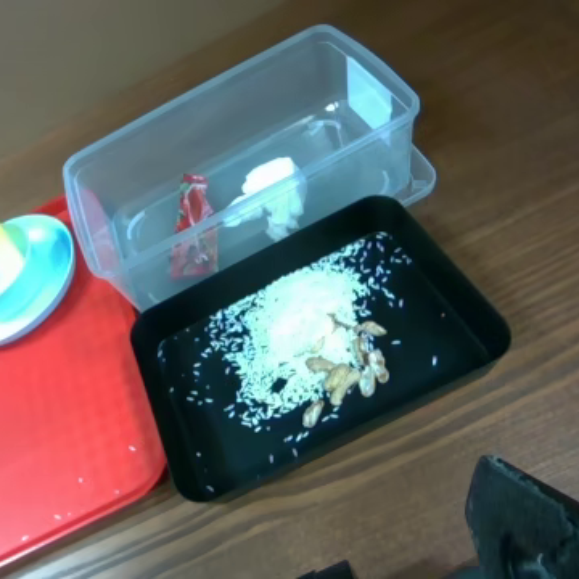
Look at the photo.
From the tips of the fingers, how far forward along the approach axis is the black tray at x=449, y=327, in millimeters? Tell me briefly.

The black tray at x=449, y=327: 296 millimetres.

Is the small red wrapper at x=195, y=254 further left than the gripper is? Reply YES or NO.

YES

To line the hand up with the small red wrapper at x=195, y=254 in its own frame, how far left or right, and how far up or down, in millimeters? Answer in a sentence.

Move the gripper 22 millimetres left and 94 millimetres down.

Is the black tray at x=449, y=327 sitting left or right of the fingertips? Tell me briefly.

Right, as far as I can tell.

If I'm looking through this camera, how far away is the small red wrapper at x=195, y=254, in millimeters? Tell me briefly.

Maybe 460 millimetres.

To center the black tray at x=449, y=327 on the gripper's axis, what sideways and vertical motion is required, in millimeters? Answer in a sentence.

In the gripper's own frame, pointing the fingers straight at the black tray at x=449, y=327 calls for a shift of 184 millimetres right and 131 millimetres down.

